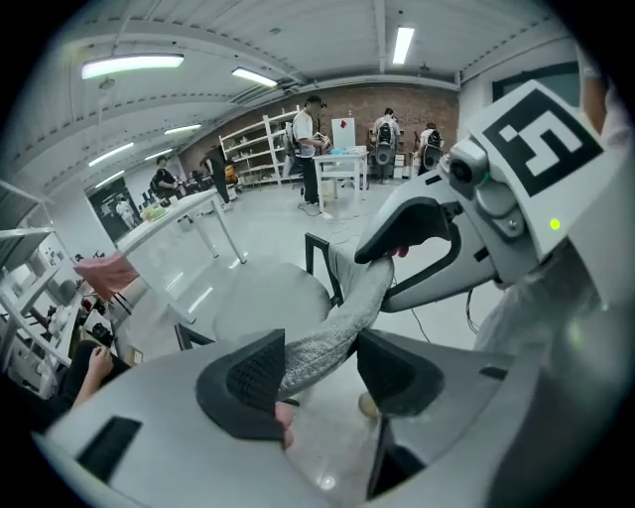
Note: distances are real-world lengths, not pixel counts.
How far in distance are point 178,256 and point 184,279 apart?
76.3 cm

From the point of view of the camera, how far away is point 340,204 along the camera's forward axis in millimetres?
2316

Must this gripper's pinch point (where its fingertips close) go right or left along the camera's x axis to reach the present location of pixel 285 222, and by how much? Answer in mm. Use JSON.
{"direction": "left", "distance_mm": 465}

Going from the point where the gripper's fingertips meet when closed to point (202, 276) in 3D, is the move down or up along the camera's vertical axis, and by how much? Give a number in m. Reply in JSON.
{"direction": "down", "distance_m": 0.182}

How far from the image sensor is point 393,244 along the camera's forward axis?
0.139m

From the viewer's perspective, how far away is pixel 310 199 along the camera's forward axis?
2517 mm

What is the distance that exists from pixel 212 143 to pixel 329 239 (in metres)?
5.826

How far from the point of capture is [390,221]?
124mm

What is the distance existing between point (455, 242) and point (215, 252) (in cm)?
202.6

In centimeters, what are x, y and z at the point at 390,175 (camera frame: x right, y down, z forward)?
(179.9, -197.1, 321.4)

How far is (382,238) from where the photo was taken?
0.434 feet

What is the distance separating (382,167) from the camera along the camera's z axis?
312.3 cm

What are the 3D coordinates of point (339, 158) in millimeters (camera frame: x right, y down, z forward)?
(264, -1146, 1578)

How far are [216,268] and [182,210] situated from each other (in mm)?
832

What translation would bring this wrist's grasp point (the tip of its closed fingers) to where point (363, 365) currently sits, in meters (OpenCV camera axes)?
(0.022, 0.018, -0.029)

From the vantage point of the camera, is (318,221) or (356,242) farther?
(318,221)

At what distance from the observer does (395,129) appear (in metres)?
2.387

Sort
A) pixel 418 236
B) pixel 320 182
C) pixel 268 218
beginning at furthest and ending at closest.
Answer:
pixel 268 218 → pixel 320 182 → pixel 418 236

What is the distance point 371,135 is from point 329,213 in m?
2.778

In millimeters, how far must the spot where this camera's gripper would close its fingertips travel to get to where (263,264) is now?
1417

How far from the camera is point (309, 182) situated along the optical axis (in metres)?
2.264

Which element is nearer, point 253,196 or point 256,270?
point 256,270

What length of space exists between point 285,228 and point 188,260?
1437 millimetres

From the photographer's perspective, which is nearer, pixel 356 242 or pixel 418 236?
pixel 418 236

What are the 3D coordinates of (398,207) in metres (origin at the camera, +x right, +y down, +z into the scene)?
(0.071, -0.041, 0.118)

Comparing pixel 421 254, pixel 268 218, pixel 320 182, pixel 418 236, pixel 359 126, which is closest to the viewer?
pixel 418 236

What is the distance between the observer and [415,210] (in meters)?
0.114
